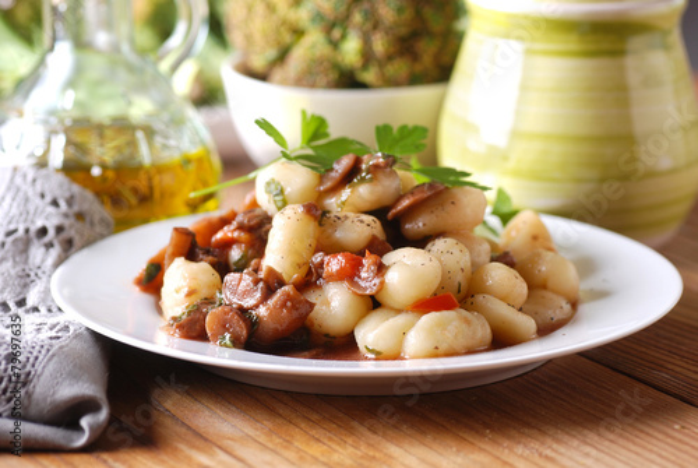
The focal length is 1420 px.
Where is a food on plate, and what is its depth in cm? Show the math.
Position in the image: (362, 260)
Edges: (157, 256), (575, 268)
Apparent size = sqrt((575 - 157)^2 + (268 - 256)^2) = 418 px
Actual size ≈ 15.8 cm
Depth = focal length * actual size / apparent size = 1420 * 15.8 / 418 = 53.7 cm
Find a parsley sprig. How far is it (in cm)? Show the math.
Position in the image: (338, 147)
Edges: (193, 192), (486, 189)
Apparent size = sqrt((486 - 193)^2 + (192 - 189)^2) = 293 px
Actual size ≈ 11.9 cm
Depth = focal length * actual size / apparent size = 1420 * 11.9 / 293 = 57.7 cm
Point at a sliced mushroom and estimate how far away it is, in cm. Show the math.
Position in the image: (415, 197)
Edges: (388, 214), (441, 183)
Apparent size = sqrt((441 - 388)^2 + (214 - 183)^2) = 61 px
Actual size ≈ 2.3 cm
Depth = focal length * actual size / apparent size = 1420 * 2.3 / 61 = 53.5 cm
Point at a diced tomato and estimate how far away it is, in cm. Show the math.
Position in the image: (434, 303)
Edges: (408, 308), (457, 301)
Apparent size = sqrt((457 - 408)^2 + (308 - 301)^2) = 49 px
Actual size ≈ 1.8 cm
Depth = focal length * actual size / apparent size = 1420 * 1.8 / 49 = 52.2 cm
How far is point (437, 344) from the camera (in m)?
0.497
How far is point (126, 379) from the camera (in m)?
0.524
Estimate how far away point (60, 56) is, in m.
0.675
